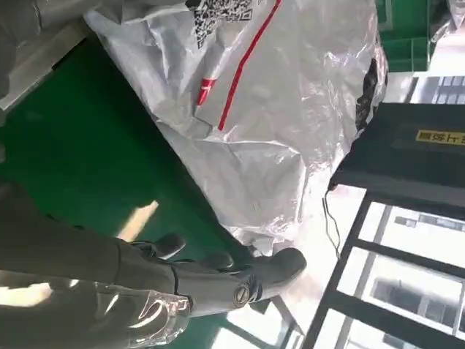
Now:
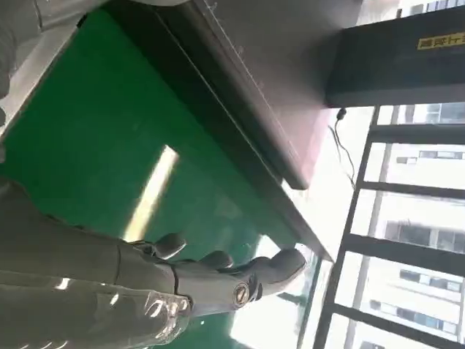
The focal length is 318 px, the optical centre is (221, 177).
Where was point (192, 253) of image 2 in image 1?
hidden
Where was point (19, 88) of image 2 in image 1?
out of view
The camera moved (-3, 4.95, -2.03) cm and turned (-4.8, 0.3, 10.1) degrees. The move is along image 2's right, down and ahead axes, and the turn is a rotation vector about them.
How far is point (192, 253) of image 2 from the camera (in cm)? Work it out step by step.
In image 1: hidden, so can't triangulate
Depth by eye ≈ 43.2 cm
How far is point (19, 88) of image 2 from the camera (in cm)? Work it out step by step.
In image 1: out of view, so can't triangulate
Depth by eye ≈ 24.9 cm
